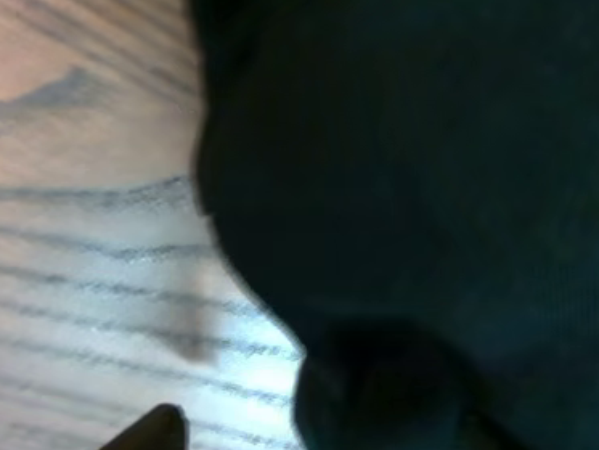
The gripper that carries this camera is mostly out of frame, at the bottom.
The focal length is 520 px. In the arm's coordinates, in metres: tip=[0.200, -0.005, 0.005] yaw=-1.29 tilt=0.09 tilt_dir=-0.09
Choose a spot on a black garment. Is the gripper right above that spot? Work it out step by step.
Black garment: at (519, 161)
Spot straight below the gripper: (319, 392)
Gap right in the image ≈ 0.034 m
Gap up in the image ≈ 0.047 m
Image right, in the arm's axes = (cos(yaw), sin(yaw)) = (cos(-1.29), sin(-1.29)) = (0.277, -0.961)
Image up, in the arm's axes = (-sin(yaw), cos(yaw)) = (0.961, 0.277)
Move = gap right × image right + gap up × image up = 0.034 × (0.277, -0.961) + 0.047 × (0.961, 0.277) = (0.055, -0.020) m
Target = tip + move = (0.200, -0.005) + (0.055, -0.020) = (0.255, -0.025) m
Length of the move = √(0.055² + (-0.020)²) = 0.059 m
Lined up (within 0.02 m)? 0.059 ≥ 0.02, so no
